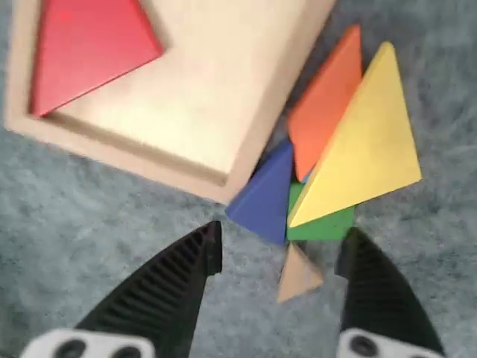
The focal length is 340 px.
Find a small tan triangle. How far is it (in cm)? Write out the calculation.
Pixel: (298, 272)
Opposite edges: (282, 271), (323, 279)
Apparent size = sqrt((323 - 282)^2 + (279 - 271)^2) = 42 px
True size ≈ 2.5 cm
Distance = focal length * true size / apparent size = 340 * 2.5 / 42 = 20.2 cm
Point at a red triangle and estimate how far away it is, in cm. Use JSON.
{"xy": [90, 45], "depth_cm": 14.4}
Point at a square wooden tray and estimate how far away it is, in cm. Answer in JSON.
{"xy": [187, 104], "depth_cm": 16.2}
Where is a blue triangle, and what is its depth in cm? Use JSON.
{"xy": [264, 197], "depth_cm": 16.9}
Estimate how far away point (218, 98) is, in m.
0.161
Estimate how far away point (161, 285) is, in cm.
9.4
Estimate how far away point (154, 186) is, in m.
0.185
